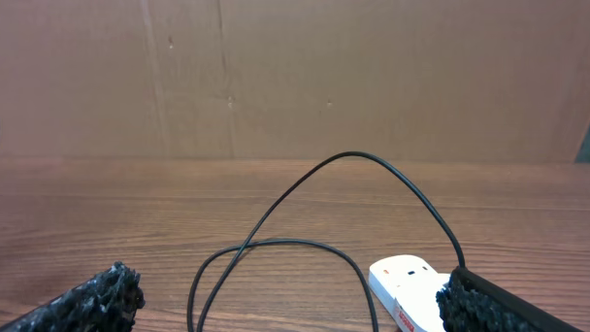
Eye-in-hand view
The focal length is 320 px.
<question>Quick sanity check: the spot at 226,149 more than 13in out from the camera? Answer yes or no.</question>
<answer>yes</answer>
<question>Estimate how far from the lens the cardboard wall at 298,72 is.</question>
<answer>Somewhere near 22.6in.</answer>
<question>What is the distance between the cardboard wall at 298,72 and the spot at 226,149, measured point to point?</question>
<answer>Around 8.5in.</answer>
<question>How far is it from the spot at 320,189 over to the spot at 206,227?</question>
<answer>Just about 7.6in.</answer>
<question>Is the spot at 405,282 located more distant from the camera compared to the spot at 255,52? Answer yes or no.</question>
<answer>no</answer>
<question>How far are the spot at 405,282 and the spot at 580,200 from each other?</question>
<answer>Roughly 14.8in in a straight line.</answer>
